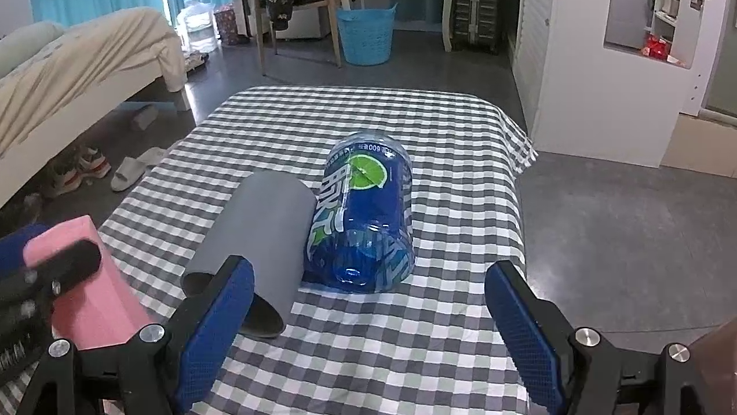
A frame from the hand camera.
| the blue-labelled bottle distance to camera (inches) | 8 |
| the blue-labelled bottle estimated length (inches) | 5 |
